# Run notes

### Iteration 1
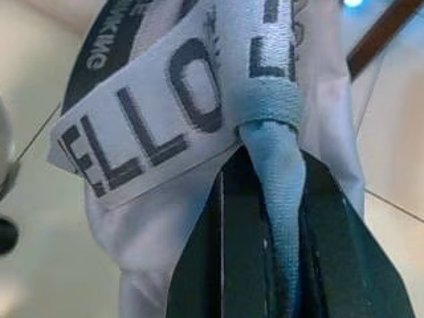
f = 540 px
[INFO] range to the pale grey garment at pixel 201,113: 12 centimeters

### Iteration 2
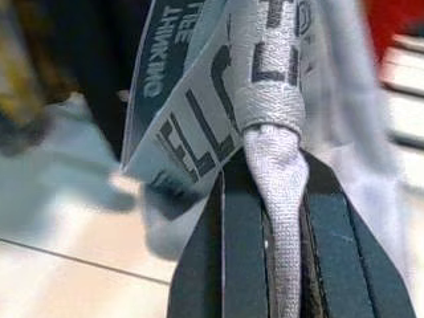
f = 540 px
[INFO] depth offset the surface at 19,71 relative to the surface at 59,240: -19 centimeters
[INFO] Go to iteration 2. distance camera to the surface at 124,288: 87 centimeters
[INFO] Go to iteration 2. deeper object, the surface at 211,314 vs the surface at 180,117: The surface at 180,117
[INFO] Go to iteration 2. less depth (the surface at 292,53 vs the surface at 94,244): The surface at 292,53
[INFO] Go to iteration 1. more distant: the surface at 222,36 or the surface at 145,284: The surface at 145,284
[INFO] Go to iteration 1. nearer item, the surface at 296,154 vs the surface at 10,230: The surface at 296,154
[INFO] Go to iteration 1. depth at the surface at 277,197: 8 centimeters
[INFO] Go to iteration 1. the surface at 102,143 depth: 14 centimeters
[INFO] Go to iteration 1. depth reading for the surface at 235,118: 9 centimeters
